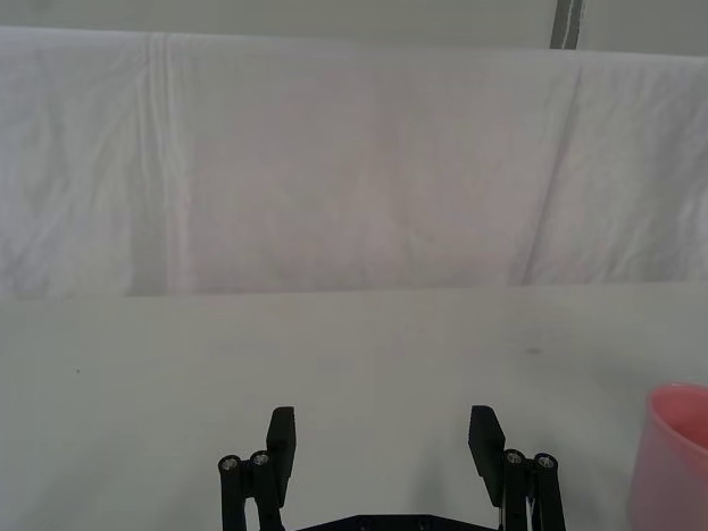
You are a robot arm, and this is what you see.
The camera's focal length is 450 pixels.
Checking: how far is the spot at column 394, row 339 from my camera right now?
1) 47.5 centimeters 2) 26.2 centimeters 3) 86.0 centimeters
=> 1)
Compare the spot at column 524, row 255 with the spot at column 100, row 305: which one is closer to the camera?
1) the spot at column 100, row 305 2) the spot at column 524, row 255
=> 1)
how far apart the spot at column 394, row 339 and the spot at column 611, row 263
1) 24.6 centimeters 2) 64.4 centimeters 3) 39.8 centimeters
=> 3)
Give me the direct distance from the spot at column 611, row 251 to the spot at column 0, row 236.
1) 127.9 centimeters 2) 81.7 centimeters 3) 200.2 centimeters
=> 2)
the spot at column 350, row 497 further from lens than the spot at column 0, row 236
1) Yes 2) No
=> 2)
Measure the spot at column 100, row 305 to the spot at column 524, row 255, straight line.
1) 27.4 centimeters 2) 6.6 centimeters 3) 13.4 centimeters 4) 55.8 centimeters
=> 4)
